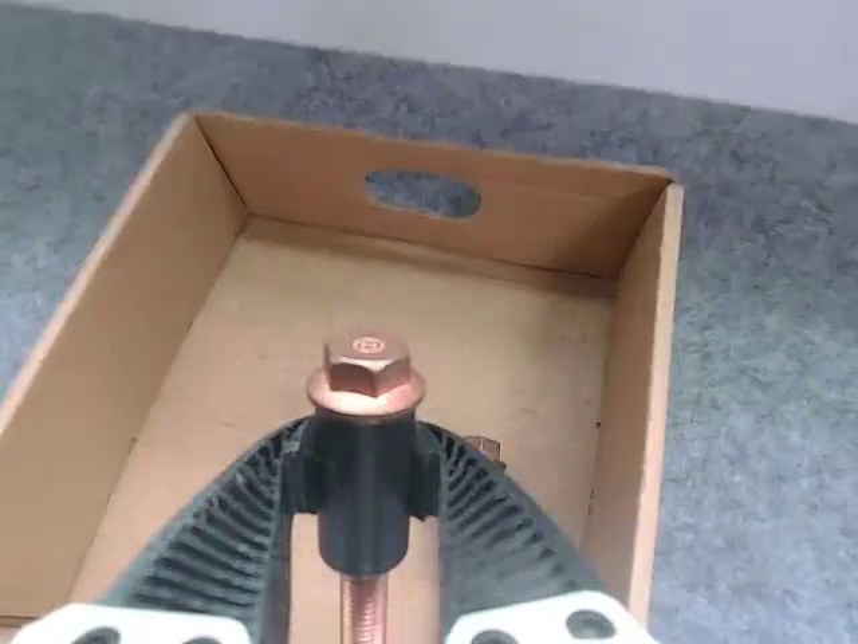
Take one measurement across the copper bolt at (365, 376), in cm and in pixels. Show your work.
True size ≈ 1.6 cm
Opposite edges: (365, 332), (365, 417)
Apparent size = 417 - 332 = 85 px
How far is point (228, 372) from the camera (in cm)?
25.8
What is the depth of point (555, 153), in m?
0.297
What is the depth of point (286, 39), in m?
0.356
